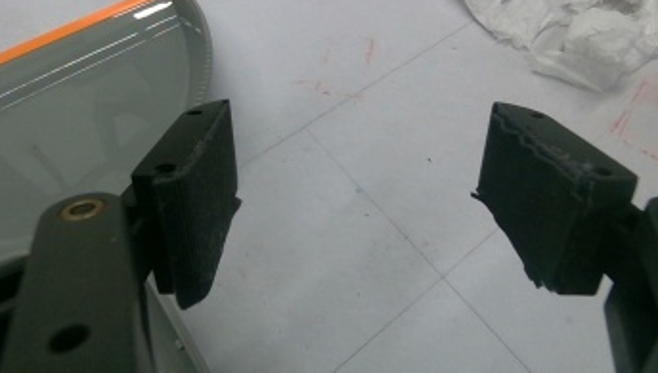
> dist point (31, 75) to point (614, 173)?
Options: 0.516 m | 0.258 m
0.258 m
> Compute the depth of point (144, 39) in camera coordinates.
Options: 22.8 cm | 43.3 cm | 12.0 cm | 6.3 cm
22.8 cm
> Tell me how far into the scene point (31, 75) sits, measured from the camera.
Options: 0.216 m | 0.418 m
0.216 m
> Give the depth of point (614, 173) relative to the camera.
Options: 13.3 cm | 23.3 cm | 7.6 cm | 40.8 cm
7.6 cm
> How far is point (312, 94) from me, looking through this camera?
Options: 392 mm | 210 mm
210 mm
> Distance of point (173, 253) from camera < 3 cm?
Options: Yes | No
No
